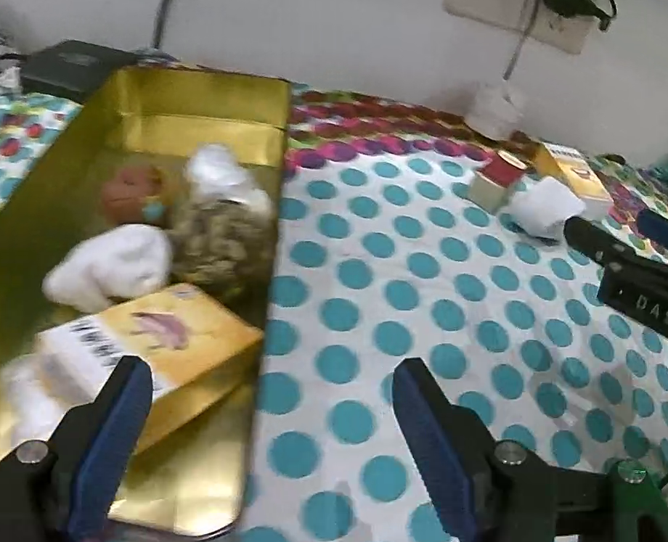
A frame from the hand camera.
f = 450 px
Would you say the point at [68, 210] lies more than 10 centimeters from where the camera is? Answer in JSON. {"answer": true}
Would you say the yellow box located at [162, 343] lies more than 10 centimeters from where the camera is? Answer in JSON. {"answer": true}
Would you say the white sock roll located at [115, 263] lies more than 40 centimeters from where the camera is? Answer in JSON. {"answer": false}
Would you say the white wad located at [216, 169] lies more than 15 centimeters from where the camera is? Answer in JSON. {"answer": true}
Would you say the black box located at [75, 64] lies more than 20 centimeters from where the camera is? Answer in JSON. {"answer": true}
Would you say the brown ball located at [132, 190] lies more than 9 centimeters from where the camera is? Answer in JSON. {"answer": true}
